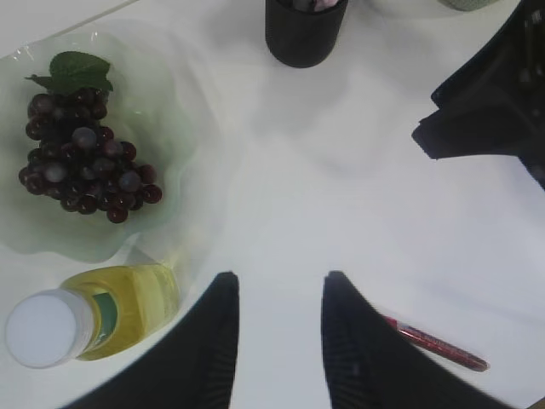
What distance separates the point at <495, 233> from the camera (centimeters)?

44.1

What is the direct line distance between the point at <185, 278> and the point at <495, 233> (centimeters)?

32.4

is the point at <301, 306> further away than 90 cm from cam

No.

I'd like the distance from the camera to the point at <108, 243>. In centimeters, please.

39.3

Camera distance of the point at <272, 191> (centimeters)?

44.5

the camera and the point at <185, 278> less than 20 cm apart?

No.

